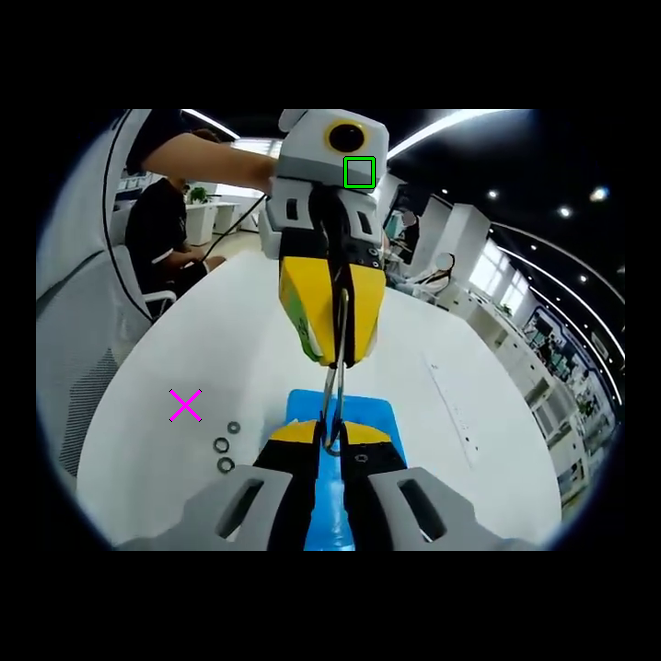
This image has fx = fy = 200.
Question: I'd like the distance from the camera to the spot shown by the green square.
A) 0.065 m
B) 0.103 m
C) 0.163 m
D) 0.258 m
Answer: B)

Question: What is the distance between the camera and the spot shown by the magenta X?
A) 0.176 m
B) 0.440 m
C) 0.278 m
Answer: A)

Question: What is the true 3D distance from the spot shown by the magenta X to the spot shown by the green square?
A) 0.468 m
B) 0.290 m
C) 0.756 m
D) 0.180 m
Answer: B)

